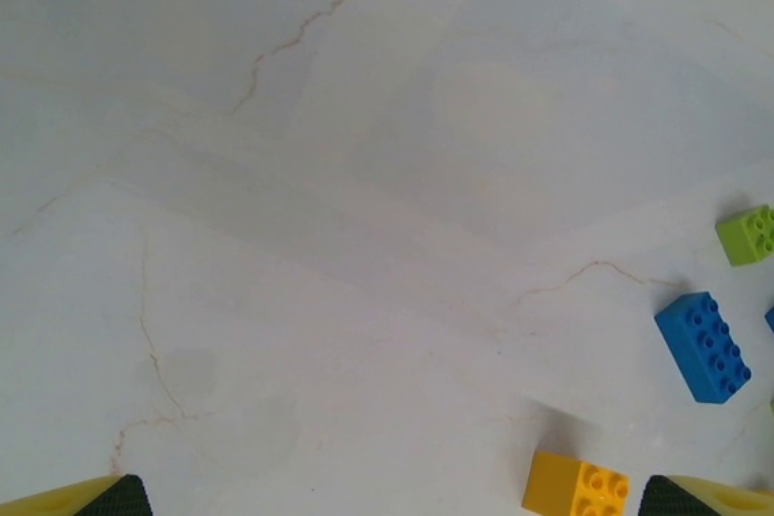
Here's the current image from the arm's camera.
The blue brick located at column 694, row 330 gets reached by a sideways scan starting at the image centre if the scan goes which way, left or right? right
Is more or less of the blue brick located at column 694, row 330 found on the photo's right half than on its left half? more
